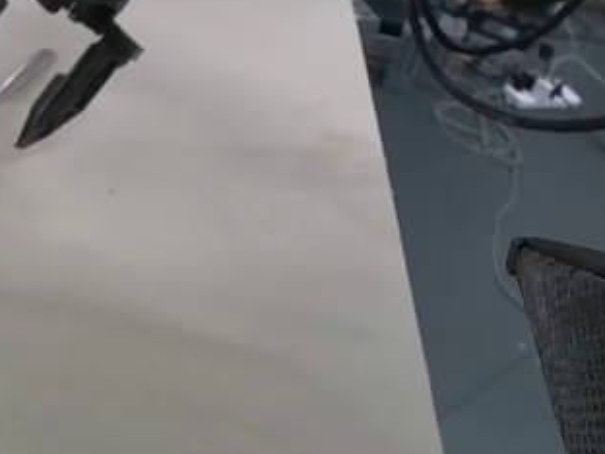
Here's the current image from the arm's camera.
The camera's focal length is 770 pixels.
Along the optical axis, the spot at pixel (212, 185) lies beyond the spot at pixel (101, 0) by 9 cm.
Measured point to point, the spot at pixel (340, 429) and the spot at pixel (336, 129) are 25 cm apart.
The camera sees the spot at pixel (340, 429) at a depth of 34 cm.
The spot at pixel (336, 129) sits 54 cm from the camera.
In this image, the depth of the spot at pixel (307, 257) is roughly 42 cm.
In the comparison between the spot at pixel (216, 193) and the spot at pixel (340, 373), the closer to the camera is the spot at pixel (340, 373).
